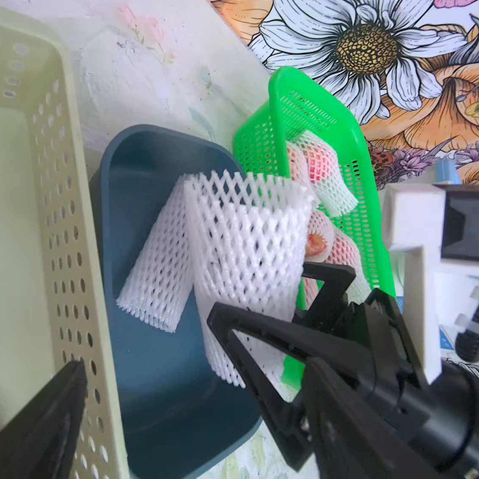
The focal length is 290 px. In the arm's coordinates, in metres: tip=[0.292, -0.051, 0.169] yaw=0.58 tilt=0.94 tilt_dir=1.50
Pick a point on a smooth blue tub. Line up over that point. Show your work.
Smooth blue tub: pixel (152, 393)
Where the gripper would land: (102, 343)
Offset right in the image ≈ 0.082 m
Offset up in the image ≈ -0.057 m
Image right, in the arm's axes = (cos(yaw), sin(yaw)) = (cos(0.58), sin(0.58)) = (0.836, 0.548)
Image up, in the arm's axes = (-sin(yaw), cos(yaw)) = (-0.548, 0.836)
Move = offset right · image right + offset up · image up = 0.082 · (0.836, 0.548) + (-0.057) · (-0.548, 0.836) = (0.100, -0.003) m
Target = tip + move = (0.292, -0.051) + (0.100, -0.003) = (0.392, -0.054) m
Length of the move = √(0.100² + (-0.003)²) = 0.100 m
Lined up before the move (within 0.02 m)? 0.100 ≥ 0.02, so no
